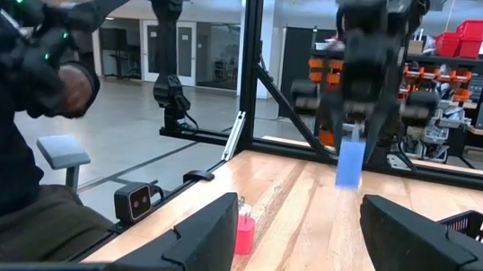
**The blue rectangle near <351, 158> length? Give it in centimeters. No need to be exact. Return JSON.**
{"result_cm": 5}

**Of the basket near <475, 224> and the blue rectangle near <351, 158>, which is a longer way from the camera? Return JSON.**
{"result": "basket"}

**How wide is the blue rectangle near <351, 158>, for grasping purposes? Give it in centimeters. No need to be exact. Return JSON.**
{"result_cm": 3}

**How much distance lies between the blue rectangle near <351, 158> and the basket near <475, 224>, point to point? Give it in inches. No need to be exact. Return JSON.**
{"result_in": 9}

